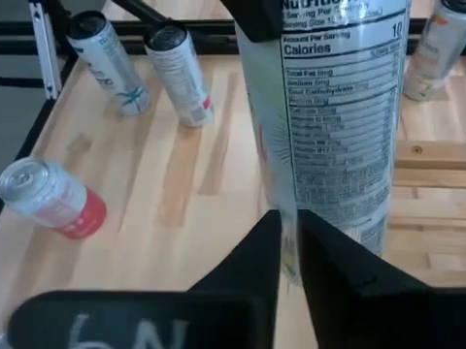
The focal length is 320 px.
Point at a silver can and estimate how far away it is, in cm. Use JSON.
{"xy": [454, 20], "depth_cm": 37.4}
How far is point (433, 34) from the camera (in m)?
0.403
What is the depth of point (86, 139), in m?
0.507
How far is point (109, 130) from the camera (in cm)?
51.3
